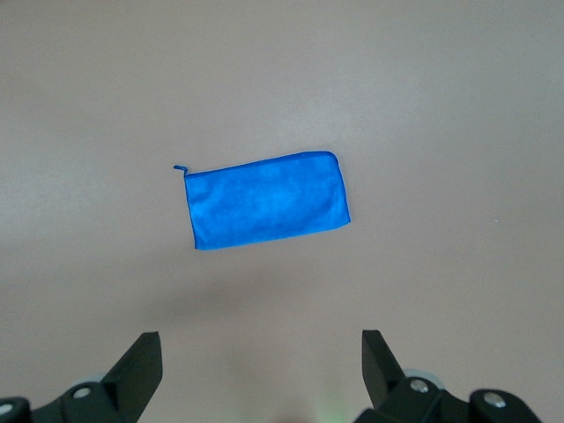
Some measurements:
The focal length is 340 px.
The camera is separated from the spot at pixel (233, 259) by 25.9 in.
The distance from the camera to the spot at pixel (169, 92) comes out to 24.6 in.
In this image, the depth of the spot at pixel (261, 27) is roughly 24.1 in.
